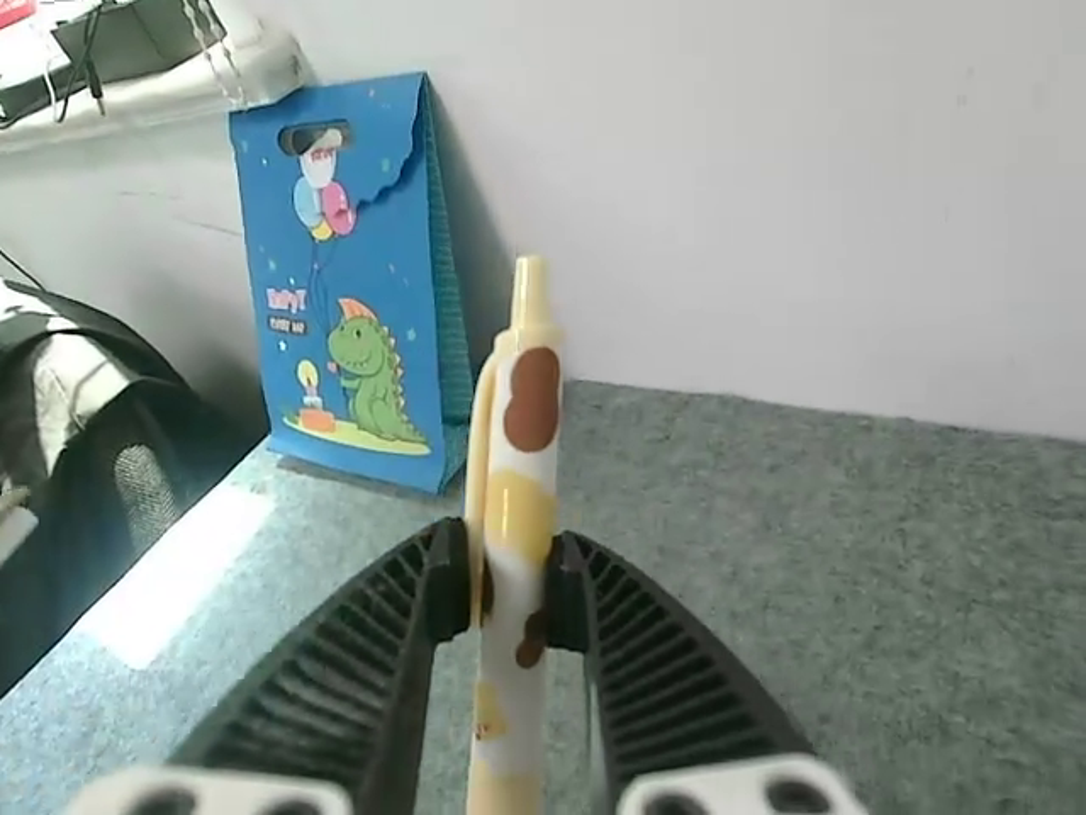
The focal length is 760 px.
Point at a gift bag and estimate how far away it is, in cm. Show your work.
Position in the image: (357, 289)
Edge pixels: (330, 88), (378, 477)
Apparent size = sqrt((378 - 330)^2 + (477 - 88)^2) = 392 px
Real size ≈ 26.1 cm
Depth = focal length * real size / apparent size = 760 * 26.1 / 392 = 50.6 cm
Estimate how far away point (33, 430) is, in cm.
72.1
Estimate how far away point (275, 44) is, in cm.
49.2
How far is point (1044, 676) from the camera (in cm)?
31.7
